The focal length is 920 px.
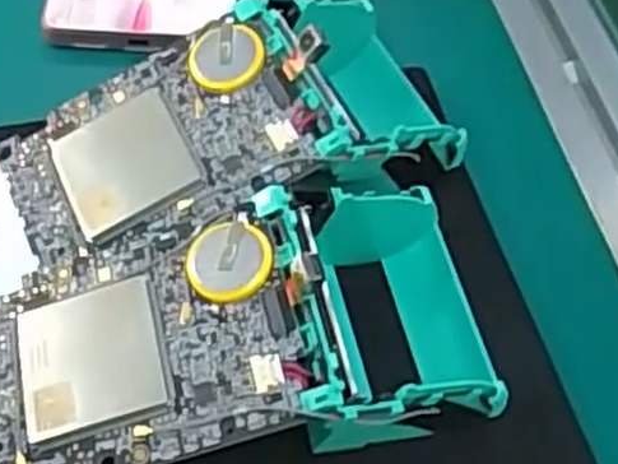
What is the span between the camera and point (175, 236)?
0.269 metres

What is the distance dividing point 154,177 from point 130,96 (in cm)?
3.6

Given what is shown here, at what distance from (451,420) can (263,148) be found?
0.318ft

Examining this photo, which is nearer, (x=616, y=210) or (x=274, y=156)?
(x=274, y=156)

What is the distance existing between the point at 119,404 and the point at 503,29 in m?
0.227

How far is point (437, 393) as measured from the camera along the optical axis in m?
0.243

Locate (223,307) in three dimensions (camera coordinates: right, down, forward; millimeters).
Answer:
(-24, 21, 253)

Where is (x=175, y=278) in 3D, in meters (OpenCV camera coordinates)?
(-0.038, 0.013, 0.259)

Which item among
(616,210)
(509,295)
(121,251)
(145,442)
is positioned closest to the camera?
(145,442)

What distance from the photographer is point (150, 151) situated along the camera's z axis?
0.937 feet

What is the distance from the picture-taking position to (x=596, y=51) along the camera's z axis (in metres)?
0.407

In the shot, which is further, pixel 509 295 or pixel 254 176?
pixel 509 295

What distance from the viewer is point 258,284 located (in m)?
0.254

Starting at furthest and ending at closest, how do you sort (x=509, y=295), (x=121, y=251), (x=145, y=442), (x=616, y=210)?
(x=616, y=210), (x=509, y=295), (x=121, y=251), (x=145, y=442)

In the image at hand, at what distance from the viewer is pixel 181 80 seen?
293mm

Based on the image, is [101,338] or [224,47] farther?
[224,47]

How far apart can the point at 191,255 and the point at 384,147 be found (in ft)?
0.223

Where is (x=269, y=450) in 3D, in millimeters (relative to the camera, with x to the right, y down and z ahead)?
(-11, 61, 261)

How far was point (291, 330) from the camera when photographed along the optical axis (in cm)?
24.6

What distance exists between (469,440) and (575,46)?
0.200 metres

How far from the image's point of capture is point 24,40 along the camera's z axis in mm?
412

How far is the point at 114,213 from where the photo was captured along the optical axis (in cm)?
27.7

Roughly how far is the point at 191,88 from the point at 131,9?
86mm
